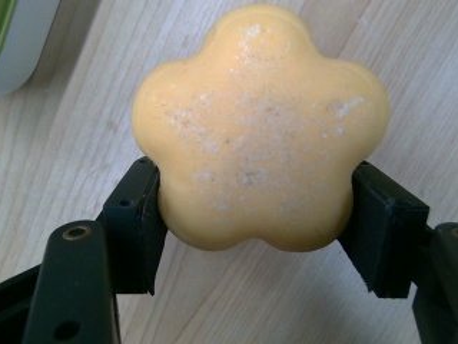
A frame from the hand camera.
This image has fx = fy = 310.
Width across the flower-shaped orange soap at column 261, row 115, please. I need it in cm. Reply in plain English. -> I'd estimate 5.2 cm.
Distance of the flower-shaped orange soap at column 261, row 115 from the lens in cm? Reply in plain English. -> 6.1 cm.
